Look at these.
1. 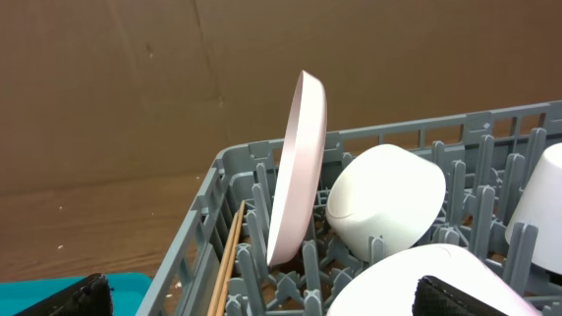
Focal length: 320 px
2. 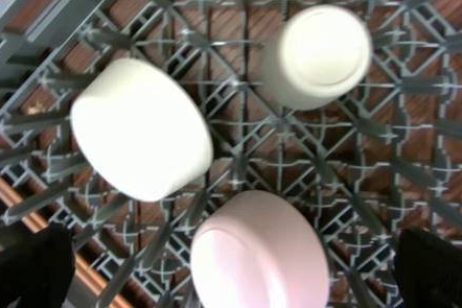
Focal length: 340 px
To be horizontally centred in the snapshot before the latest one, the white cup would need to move left.
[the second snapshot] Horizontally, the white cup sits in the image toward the left.
